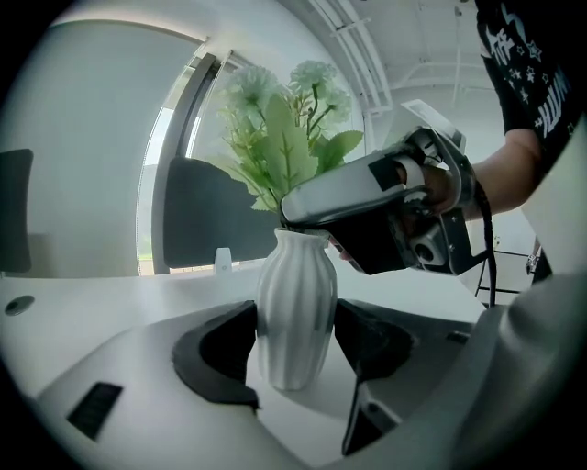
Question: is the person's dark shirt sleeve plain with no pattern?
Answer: no, it has white stars and lettering on it

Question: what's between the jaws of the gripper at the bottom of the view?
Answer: a white ribbed vase

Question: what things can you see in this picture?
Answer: vase, flowers, table, chairs, grippers, person's arm

Question: Tell me the distance from the viewpoint to the vase at (x=295, y=304). I need it in centimeters. Number only.
Answer: 6.8

